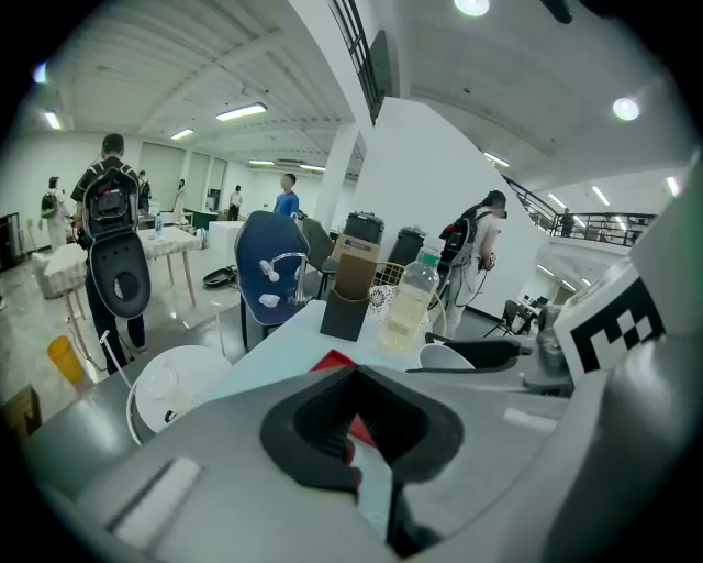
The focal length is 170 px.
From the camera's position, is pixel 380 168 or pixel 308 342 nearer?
pixel 308 342

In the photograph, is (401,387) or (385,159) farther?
(385,159)

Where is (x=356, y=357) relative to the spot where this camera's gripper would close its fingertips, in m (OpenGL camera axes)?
(-0.002, -0.086, -0.183)

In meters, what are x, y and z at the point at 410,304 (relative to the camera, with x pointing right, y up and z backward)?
(0.107, -0.039, -0.303)

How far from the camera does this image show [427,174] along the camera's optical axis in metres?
2.423

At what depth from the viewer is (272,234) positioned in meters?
0.830

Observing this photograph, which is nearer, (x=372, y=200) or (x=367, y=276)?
(x=367, y=276)

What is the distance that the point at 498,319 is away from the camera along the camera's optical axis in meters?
2.752

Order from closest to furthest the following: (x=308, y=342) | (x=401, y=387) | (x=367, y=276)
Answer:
(x=401, y=387), (x=308, y=342), (x=367, y=276)

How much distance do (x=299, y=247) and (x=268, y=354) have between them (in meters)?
0.812

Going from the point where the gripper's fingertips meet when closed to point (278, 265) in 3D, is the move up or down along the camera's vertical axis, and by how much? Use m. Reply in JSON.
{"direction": "up", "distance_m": 0.142}

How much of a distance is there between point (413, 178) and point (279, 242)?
2704mm

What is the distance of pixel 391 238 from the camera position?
283.2 cm

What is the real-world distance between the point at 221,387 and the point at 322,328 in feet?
0.663

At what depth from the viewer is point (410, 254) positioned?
2.344 meters

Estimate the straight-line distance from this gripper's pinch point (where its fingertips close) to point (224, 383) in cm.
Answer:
20.4

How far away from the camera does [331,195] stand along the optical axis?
2167 millimetres

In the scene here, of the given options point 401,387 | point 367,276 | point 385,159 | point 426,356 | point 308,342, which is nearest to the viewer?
point 401,387

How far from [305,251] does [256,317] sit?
50.8cm

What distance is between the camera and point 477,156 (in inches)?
82.87

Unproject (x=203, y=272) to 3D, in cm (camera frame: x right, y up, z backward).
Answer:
(-225.9, 16.9, -200.4)

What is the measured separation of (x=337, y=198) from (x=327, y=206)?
0.734ft

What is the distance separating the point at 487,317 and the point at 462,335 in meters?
1.489

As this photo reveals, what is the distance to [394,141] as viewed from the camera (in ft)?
7.851

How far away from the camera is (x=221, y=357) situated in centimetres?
58.0

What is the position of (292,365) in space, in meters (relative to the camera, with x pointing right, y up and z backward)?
(-0.095, -0.130, -0.237)

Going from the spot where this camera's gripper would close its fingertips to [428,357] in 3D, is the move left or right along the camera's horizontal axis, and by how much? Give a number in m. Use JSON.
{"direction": "right", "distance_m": 0.076}
